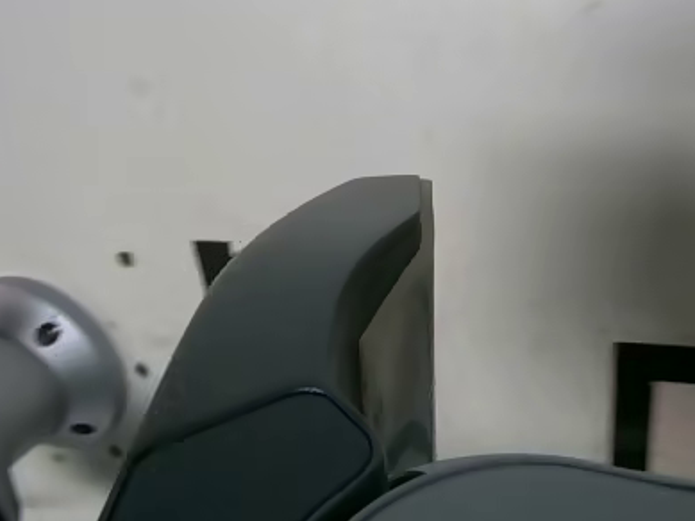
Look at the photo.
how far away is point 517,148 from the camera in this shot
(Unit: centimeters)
I'd say 25.8 cm.
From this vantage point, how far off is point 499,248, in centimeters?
Around 27.9 cm.
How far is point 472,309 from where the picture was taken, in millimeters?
Depth: 296 mm.
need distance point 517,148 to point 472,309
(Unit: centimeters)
Around 7.4 cm, point to point.
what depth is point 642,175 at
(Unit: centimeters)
The camera is 24.3 cm from point 642,175.
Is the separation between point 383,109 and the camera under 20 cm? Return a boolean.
False
